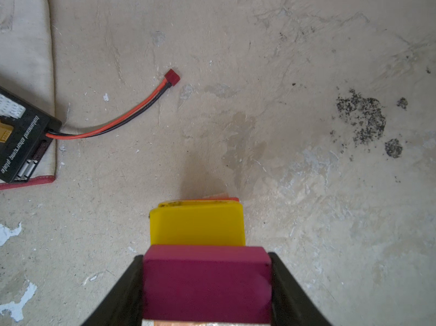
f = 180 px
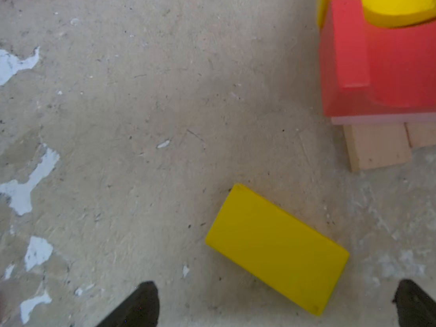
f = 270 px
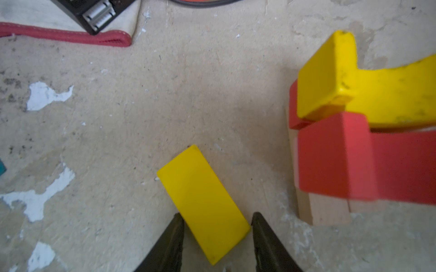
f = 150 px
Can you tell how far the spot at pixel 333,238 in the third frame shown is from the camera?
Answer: Maybe 103 mm.
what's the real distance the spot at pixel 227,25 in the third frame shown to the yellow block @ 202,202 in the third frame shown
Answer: Approximately 134 mm.
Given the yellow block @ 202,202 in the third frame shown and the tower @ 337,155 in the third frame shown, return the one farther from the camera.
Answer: The yellow block sits farther back.
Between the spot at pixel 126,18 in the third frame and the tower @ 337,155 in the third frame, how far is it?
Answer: About 160 mm apart.
